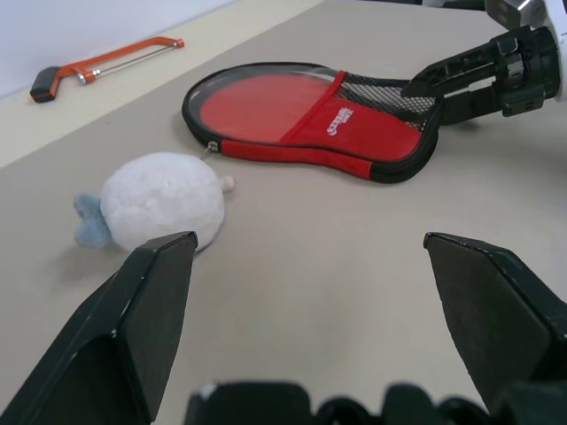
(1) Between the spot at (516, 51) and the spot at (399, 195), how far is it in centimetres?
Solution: 13.5 cm.
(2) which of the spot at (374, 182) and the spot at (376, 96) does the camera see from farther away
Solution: The spot at (376, 96).
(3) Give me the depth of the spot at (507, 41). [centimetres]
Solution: 25.9 cm.
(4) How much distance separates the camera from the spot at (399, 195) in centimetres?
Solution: 28.4 cm.
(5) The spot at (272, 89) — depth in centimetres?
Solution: 41.4 cm.
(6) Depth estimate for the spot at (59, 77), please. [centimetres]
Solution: 54.0 cm.
